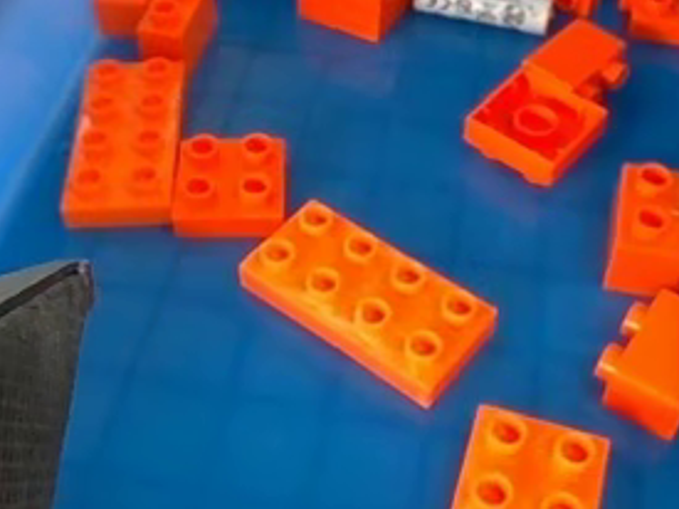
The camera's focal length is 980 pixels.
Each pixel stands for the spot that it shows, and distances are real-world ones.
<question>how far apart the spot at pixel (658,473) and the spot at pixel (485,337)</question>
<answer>5.0 centimeters</answer>
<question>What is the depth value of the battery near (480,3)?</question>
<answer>31.1 centimeters</answer>
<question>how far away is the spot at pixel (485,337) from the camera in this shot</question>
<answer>23.6 centimeters</answer>
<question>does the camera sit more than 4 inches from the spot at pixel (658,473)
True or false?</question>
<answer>true</answer>
